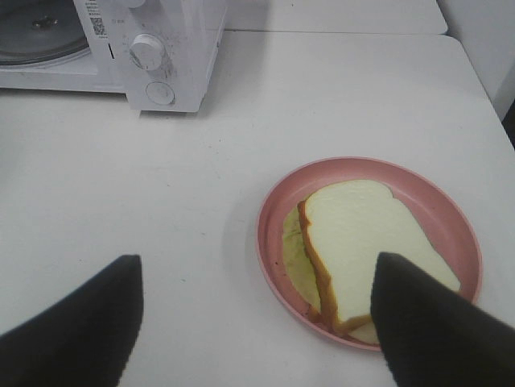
Along the tool axis, the round pink plate at [444, 223] sits beyond the tool tip by 265 millimeters.
To be in line with the round pink plate at [444, 223], the fingertips should slide 197 millimeters to the right.
The button at [159, 93] sits 434 millimeters from the gripper's fingertips.
